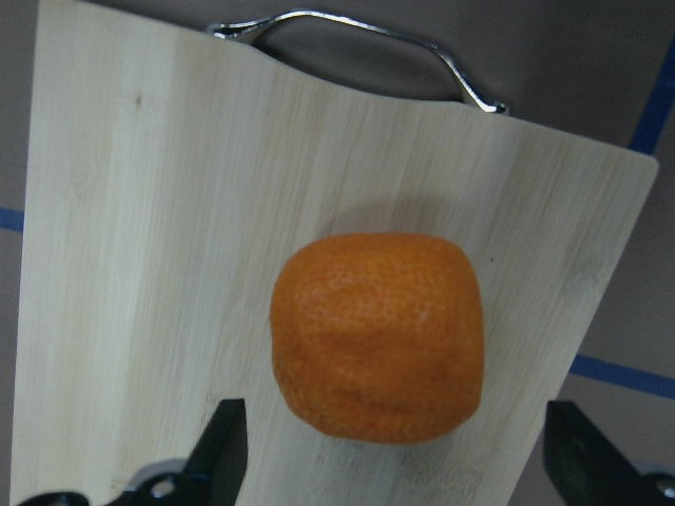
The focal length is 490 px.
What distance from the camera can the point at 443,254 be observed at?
0.16 meters

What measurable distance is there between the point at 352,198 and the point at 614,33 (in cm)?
11.0

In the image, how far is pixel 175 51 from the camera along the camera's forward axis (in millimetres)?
183

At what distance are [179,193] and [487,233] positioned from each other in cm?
12.5

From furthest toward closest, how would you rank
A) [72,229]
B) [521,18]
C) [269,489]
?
[269,489] > [72,229] > [521,18]

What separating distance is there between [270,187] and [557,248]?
116 mm

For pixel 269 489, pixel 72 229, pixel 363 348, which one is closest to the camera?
pixel 363 348

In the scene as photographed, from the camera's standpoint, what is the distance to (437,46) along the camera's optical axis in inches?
7.02

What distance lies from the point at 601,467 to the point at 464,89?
13.1 centimetres

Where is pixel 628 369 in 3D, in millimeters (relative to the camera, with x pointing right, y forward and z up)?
(124, 210, -51)

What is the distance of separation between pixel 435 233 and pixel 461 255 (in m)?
0.03

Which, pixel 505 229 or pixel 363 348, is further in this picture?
pixel 505 229

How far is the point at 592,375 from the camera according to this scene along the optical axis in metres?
0.21

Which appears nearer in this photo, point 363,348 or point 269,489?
point 363,348

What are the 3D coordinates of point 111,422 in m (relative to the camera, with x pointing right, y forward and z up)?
(-0.112, 0.237, -0.083)

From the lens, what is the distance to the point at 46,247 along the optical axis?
0.21 meters

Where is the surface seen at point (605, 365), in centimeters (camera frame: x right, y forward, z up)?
(11.4, 21.1, -4.9)

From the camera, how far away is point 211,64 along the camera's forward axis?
18.3 centimetres

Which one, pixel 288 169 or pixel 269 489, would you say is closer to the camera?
pixel 288 169

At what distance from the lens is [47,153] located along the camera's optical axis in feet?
0.65

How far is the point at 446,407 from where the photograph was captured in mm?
154

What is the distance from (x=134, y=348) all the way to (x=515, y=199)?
0.581 feet

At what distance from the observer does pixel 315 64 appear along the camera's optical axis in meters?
0.18
